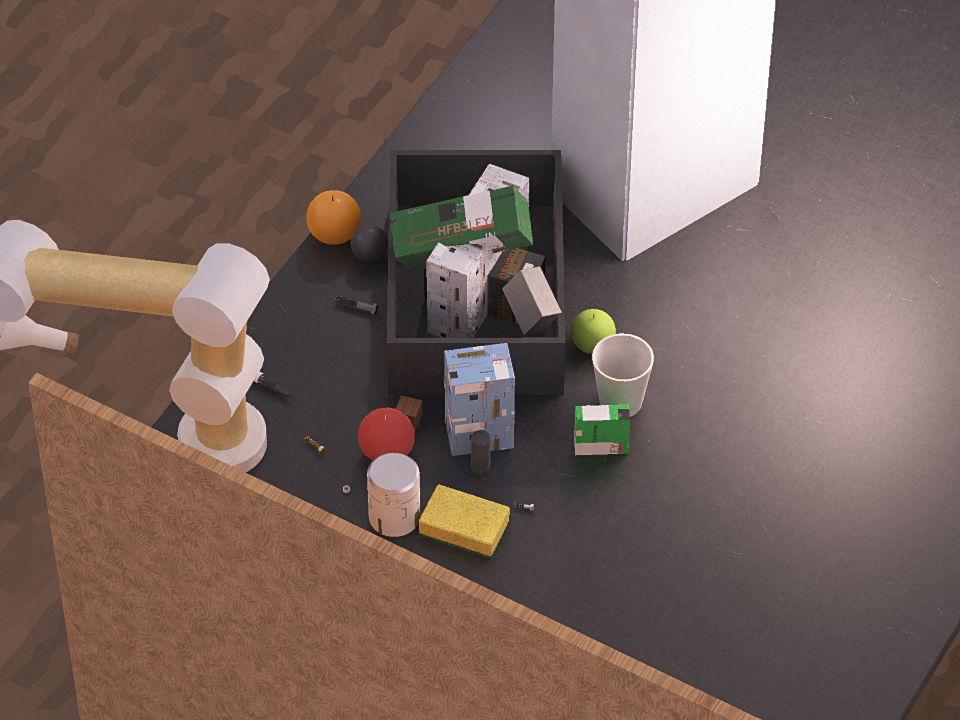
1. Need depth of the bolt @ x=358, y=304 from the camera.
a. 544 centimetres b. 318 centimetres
a
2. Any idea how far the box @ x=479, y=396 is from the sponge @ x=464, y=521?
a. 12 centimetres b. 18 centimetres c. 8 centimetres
b
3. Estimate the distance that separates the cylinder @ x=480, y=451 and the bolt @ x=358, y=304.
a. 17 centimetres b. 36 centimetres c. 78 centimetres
b
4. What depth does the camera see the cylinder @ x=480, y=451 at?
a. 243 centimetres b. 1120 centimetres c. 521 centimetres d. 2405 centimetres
c
